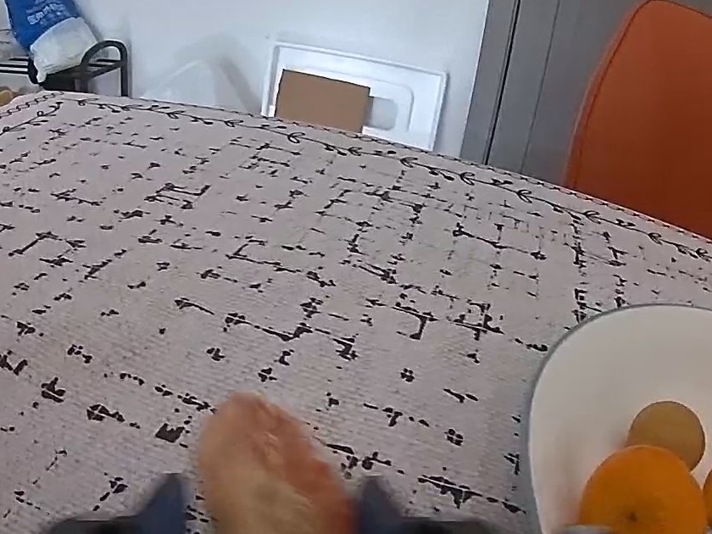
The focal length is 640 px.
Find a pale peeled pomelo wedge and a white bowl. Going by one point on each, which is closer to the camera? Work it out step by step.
Pale peeled pomelo wedge: pixel (276, 514), depth: about 12.8 cm
White bowl: pixel (584, 372), depth: about 18.1 cm
Comparison: 12.8 < 18.1
Closer: pale peeled pomelo wedge
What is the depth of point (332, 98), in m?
1.55
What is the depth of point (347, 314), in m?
0.24
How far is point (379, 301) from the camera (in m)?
0.26
